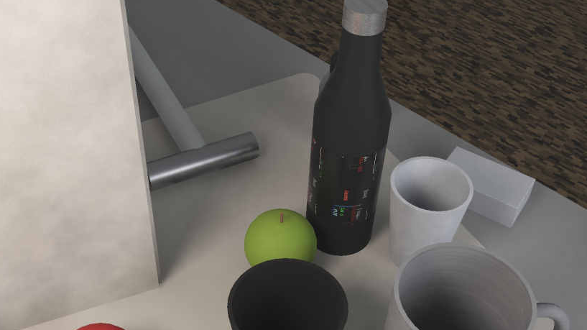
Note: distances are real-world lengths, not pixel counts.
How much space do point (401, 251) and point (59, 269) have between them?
0.894 ft

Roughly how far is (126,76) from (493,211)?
14.63 inches

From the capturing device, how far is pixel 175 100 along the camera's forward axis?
0.75 m

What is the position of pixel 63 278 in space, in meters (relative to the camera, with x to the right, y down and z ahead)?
(-0.174, 0.086, 0.548)

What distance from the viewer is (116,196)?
0.52 m

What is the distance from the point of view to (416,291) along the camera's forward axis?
53.1 cm

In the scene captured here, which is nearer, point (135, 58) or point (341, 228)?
point (341, 228)

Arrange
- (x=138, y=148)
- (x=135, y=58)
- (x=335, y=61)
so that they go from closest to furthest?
1. (x=138, y=148)
2. (x=335, y=61)
3. (x=135, y=58)

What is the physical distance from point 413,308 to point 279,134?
26.8cm

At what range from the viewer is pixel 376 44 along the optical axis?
50.8 cm

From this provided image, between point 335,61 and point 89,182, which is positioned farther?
point 335,61

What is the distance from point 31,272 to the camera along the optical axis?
531mm

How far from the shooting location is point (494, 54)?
2543mm

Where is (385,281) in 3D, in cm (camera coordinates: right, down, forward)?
(7.8, 9.8, 61.5)

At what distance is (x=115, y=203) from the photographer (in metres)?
0.52

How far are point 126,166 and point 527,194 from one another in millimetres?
376

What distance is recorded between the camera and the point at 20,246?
0.51m
